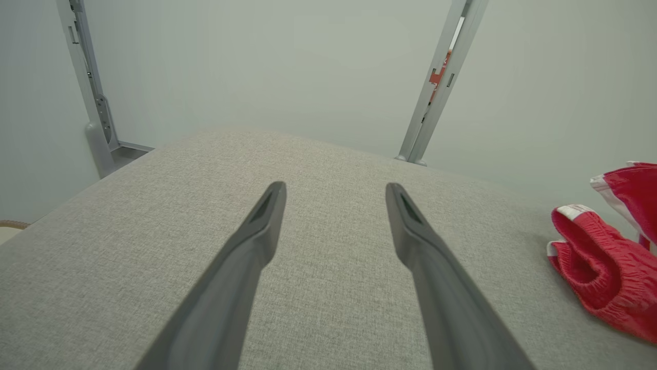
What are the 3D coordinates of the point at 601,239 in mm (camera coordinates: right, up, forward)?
(267, -61, 231)

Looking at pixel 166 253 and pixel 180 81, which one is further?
pixel 180 81

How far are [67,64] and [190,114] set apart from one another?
311mm

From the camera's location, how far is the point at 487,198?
0.38m

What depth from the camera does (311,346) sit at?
0.17m

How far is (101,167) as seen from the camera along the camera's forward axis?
2.133 ft

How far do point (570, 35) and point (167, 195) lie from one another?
0.88m

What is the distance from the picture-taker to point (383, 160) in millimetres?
434

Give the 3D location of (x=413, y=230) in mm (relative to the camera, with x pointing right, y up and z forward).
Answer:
(27, -17, 78)

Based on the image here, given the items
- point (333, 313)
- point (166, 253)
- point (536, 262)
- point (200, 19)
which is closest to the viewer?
point (333, 313)

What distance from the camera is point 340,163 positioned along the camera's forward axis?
39.2 cm

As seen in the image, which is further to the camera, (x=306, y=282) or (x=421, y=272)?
(x=306, y=282)

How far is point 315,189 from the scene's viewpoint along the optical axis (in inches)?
12.45

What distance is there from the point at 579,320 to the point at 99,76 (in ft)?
3.89

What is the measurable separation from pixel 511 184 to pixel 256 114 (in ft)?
2.70

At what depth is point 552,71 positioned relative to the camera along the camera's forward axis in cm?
60.5

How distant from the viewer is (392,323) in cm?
19.2

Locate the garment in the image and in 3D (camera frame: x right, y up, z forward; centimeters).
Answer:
(600, 267), at (24.4, -8.1, 21.1)
